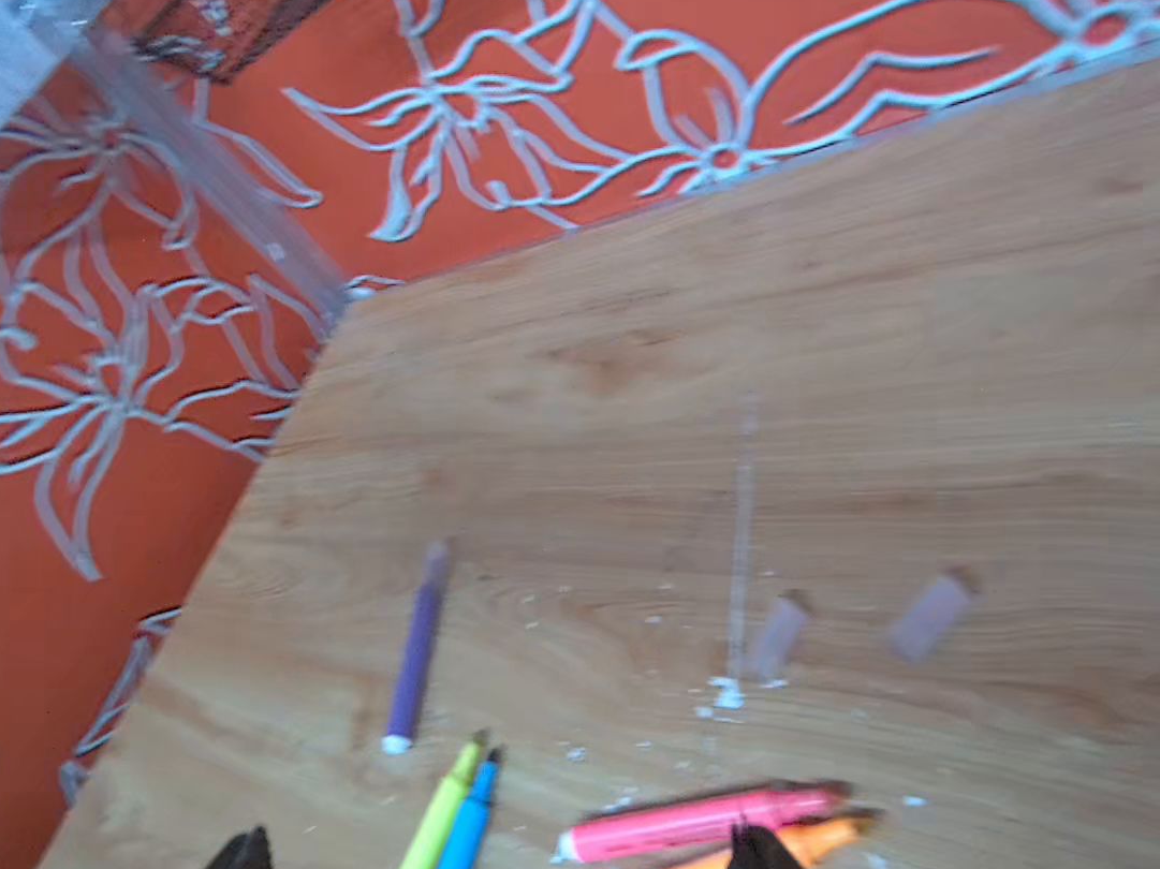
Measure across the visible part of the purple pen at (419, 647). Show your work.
True size ≈ 13.8 cm
Edges: (395, 753), (444, 542)
Size in pixels = sqrt((444 - 395)^2 + (753 - 542)^2) = 217 px
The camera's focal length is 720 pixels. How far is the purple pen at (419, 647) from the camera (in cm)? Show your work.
Depth = focal length * true size / size in pixels = 720 * 13.8 / 217 = 45.8 cm
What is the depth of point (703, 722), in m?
0.336
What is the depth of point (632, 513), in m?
0.432
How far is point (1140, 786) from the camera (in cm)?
23.7
